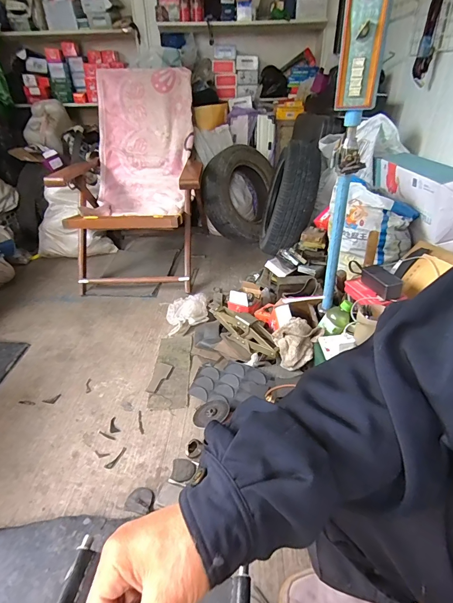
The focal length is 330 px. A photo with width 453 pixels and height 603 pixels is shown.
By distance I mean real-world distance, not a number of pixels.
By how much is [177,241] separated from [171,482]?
1.321 meters

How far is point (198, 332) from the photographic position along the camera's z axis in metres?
1.184

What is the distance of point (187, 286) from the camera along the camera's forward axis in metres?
1.448

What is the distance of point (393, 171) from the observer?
1246 mm

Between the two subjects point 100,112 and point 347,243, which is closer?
point 347,243

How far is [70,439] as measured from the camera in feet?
2.786

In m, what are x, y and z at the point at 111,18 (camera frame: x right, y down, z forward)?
(-0.547, -1.346, 1.576)

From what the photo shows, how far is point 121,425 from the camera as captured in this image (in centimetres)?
88.4

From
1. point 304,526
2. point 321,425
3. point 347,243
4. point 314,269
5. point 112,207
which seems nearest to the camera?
point 304,526

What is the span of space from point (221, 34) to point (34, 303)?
1616 mm

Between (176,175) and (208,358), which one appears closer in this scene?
(208,358)

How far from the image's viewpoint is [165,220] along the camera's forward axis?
127.0 centimetres

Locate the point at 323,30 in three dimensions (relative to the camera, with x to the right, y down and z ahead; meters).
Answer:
(0.492, -1.381, 1.689)

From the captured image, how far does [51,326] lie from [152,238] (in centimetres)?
79.7

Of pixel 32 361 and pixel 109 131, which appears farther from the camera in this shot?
pixel 109 131

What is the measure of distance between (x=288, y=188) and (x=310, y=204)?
4.44 inches

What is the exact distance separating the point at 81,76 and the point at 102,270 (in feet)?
3.375

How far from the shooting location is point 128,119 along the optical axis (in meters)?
1.480

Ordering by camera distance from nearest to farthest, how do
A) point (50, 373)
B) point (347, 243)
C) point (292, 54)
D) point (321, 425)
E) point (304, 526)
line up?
1. point (304, 526)
2. point (321, 425)
3. point (50, 373)
4. point (347, 243)
5. point (292, 54)

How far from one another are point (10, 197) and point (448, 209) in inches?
70.36

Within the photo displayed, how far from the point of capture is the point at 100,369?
1.061m

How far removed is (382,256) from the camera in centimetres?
113.9

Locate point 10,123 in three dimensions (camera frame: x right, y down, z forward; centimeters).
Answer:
(-110.8, -91.5, 170.2)
